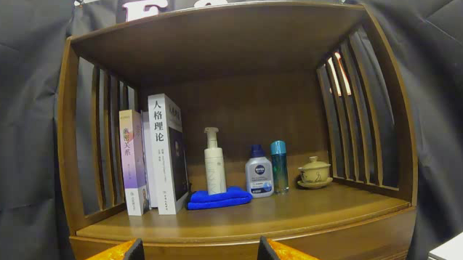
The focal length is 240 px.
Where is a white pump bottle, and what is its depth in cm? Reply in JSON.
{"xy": [214, 152], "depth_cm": 54.8}
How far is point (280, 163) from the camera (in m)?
0.54
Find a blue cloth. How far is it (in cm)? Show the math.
Pixel: (203, 201)
Edge pixels: (190, 201), (250, 194)
Apparent span = sqrt((250 - 190)^2 + (201 - 194)^2) = 60 px
Real span ≈ 12.7 cm
Distance = focal length * real span / apparent span = 240 * 12.7 / 60 = 50.8 cm
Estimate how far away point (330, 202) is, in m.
0.39
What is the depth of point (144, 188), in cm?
46.9
